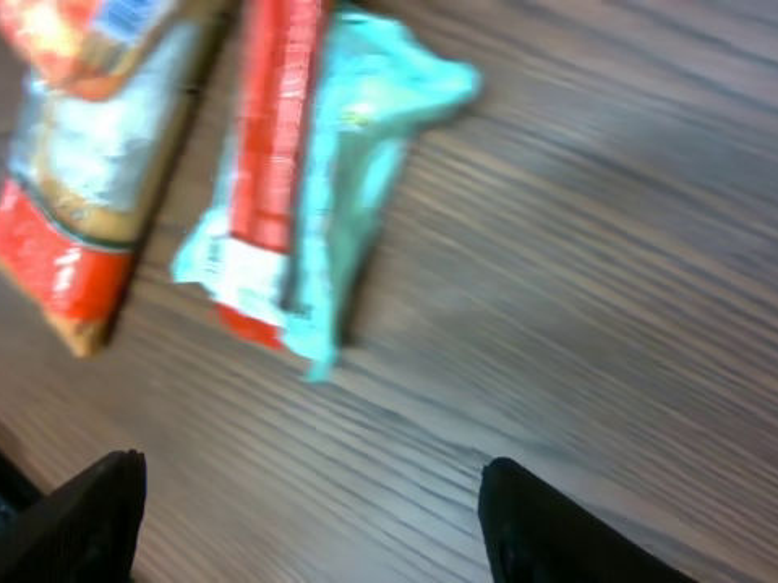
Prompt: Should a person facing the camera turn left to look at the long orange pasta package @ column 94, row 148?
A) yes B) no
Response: B) no

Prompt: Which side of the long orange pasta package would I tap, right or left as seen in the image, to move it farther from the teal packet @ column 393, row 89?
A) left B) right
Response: B) right

